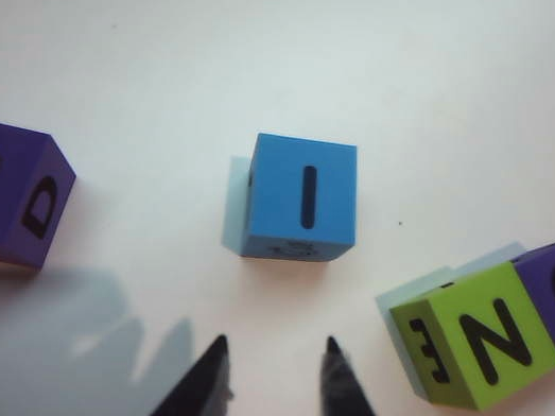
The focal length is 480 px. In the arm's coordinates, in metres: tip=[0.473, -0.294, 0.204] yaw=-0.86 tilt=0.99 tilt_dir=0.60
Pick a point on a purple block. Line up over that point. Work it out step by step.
Purple block: at (24, 177)
Spot straight below the gripper: (243, 386)
Gap right in the picture: about -0.098 m
Gap up in the picture: about 0.073 m
Picture right, in the arm's axes = (cos(yaw), sin(yaw)) = (cos(-0.86), sin(-0.86)) = (0.652, -0.758)
Picture up, in the arm's axes = (-sin(yaw), cos(yaw)) = (0.758, 0.652)
Move = gap right * picture right + gap up * picture up = -0.098 * (0.652, -0.758) + 0.073 * (0.758, 0.652) = (-0.009, 0.122) m
Goal = tip + move = (0.473, -0.294) + (-0.009, 0.122) = (0.464, -0.172) m
Distance to move = sqrt((-0.009)^2 + 0.122^2) = 0.122 m
Lined up before the move (within 0.02 m)? 0.122 >= 0.02, so no
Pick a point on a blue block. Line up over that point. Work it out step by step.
Blue block: at (300, 217)
Spot straight below the gripper: (243, 386)
Gap right in the picture: about 0.017 m
Gap up in the picture: about 0.069 m
Picture right, in the arm's axes = (cos(yaw), sin(yaw)) = (cos(-0.86), sin(-0.86)) = (0.652, -0.758)
Picture up, in the arm's axes = (-sin(yaw), cos(yaw)) = (0.758, 0.652)
Move = gap right * picture right + gap up * picture up = 0.017 * (0.652, -0.758) + 0.069 * (0.758, 0.652) = (0.063, 0.032) m
Goal = tip + move = (0.473, -0.294) + (0.063, 0.032) = (0.536, -0.262) m
Distance to move = sqrt(0.063^2 + 0.032^2) = 0.071 m
Lined up before the move (within 0.02 m)? 0.071 >= 0.02, so no
